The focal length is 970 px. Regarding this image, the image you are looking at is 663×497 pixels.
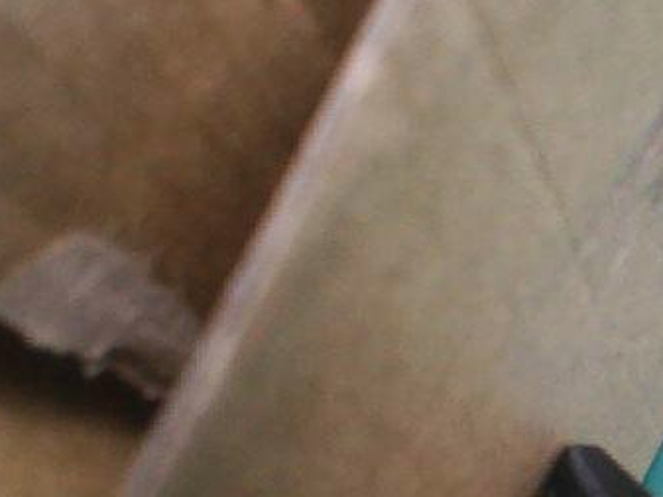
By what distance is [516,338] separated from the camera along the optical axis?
0.097m

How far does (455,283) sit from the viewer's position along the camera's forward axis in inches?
3.26

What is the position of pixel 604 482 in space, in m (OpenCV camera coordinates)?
(0.030, 0.025, 0.105)

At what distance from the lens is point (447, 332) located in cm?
8.5

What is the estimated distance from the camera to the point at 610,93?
0.301 ft

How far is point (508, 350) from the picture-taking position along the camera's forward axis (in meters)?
0.097

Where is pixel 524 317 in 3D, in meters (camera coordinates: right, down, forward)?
(0.019, 0.007, 0.096)

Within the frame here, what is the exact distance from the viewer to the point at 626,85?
9.4cm

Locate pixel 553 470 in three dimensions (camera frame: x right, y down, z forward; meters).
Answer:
(0.027, 0.027, 0.116)

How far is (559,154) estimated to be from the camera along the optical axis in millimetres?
88

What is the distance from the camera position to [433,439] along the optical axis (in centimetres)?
9.1

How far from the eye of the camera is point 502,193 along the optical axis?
0.083 m
